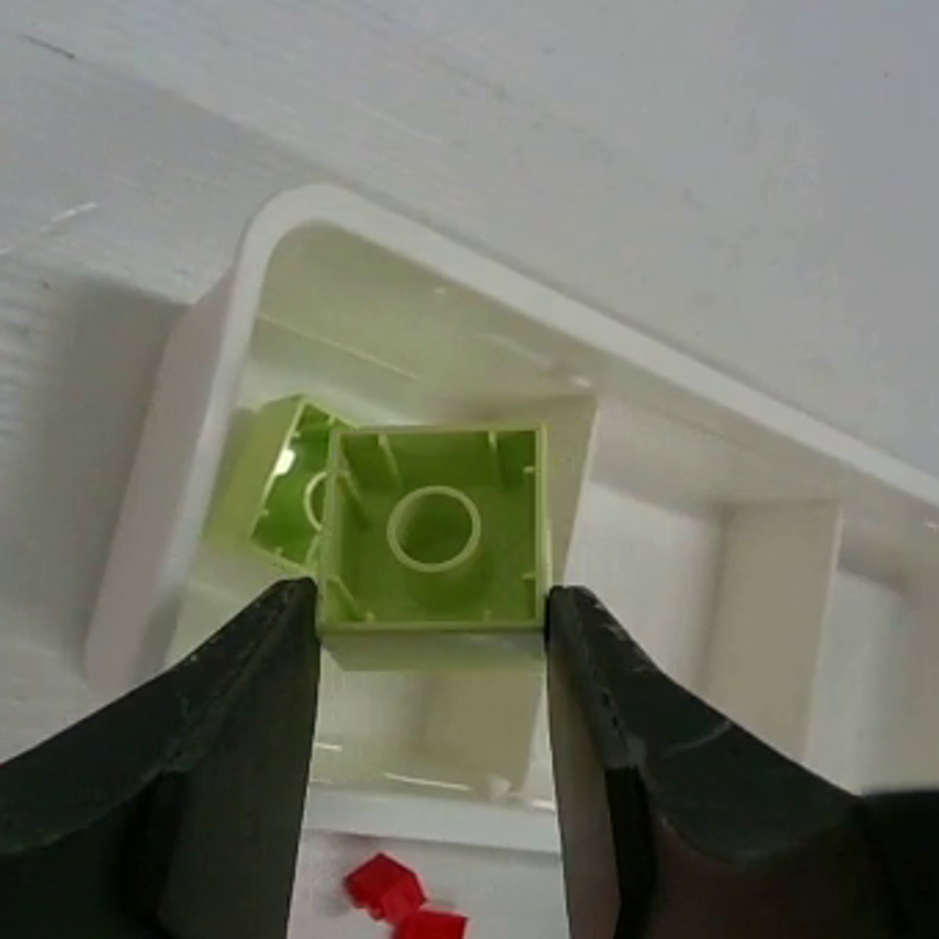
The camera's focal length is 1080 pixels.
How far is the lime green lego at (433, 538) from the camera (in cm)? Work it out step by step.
Real size ~ 3.4 cm
Edges: (433, 429), (433, 666)
Size in pixels = 666 - 429 = 237 px
Depth = focal length * real size / size in pixels = 1080 * 3.4 / 237 = 15.5 cm
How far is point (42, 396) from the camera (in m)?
0.20
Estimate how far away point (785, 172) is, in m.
0.33
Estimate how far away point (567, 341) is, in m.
0.20
